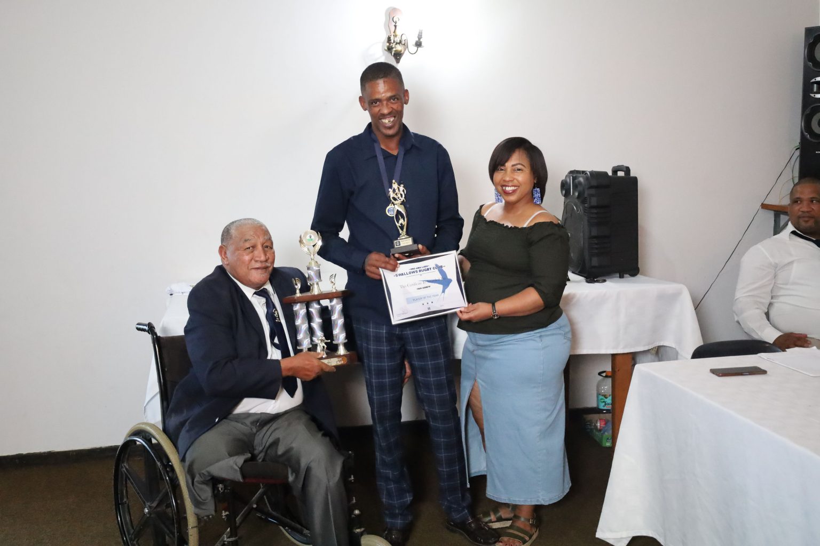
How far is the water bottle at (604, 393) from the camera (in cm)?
359.6
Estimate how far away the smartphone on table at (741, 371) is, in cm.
172.3
